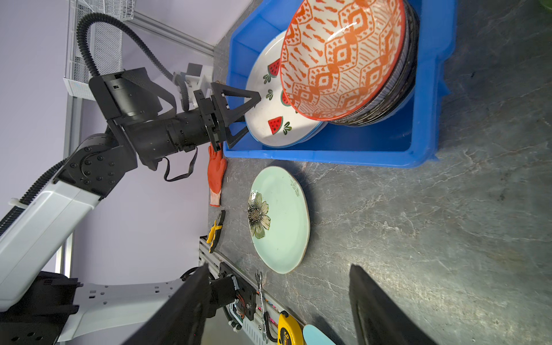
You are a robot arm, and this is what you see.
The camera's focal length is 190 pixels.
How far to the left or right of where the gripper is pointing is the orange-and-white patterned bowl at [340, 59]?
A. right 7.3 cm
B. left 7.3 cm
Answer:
A
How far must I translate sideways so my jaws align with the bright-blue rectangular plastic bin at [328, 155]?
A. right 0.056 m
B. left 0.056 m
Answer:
A
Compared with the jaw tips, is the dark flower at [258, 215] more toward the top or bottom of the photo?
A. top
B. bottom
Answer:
A
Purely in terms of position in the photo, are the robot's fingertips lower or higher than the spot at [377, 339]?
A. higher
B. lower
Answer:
A
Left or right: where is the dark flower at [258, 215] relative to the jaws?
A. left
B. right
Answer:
A
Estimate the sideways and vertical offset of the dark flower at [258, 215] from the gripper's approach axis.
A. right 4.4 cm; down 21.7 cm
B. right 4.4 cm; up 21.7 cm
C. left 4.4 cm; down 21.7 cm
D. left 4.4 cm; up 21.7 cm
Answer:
C
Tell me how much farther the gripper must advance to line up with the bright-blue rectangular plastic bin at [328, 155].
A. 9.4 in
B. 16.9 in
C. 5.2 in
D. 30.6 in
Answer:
C
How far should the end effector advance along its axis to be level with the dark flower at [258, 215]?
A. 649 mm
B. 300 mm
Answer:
B
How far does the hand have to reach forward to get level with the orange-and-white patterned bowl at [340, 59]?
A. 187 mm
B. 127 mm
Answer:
A
